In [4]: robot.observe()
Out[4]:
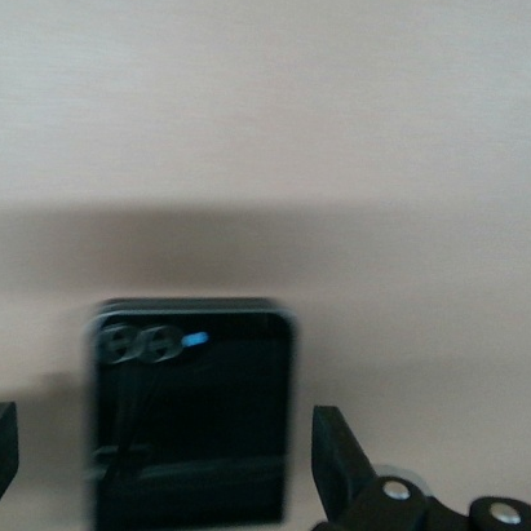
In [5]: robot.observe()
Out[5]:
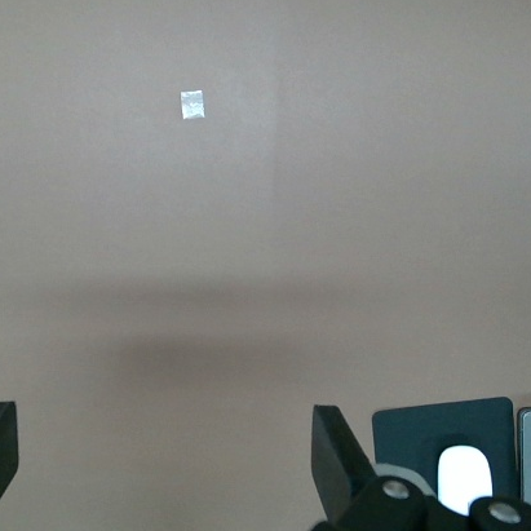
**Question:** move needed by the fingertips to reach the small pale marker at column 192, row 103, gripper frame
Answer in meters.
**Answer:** right: 0.003; up: 0.162; forward: 0.401

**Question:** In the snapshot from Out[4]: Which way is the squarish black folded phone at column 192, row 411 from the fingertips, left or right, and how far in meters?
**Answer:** right: 0.008

